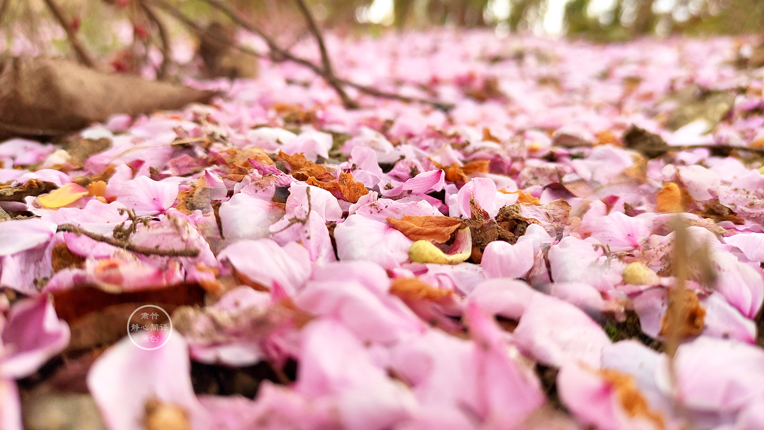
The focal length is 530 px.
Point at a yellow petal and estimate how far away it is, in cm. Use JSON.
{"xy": [439, 255], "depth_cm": 11.8}
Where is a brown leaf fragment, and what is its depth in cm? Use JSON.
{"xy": [426, 227], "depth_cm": 12.8}
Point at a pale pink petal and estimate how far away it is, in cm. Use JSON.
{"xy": [559, 333], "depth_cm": 9.5}
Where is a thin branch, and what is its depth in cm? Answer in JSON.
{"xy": [127, 244], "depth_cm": 11.0}
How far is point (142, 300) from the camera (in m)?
0.097
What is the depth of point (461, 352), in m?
0.082
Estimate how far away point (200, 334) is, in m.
0.088
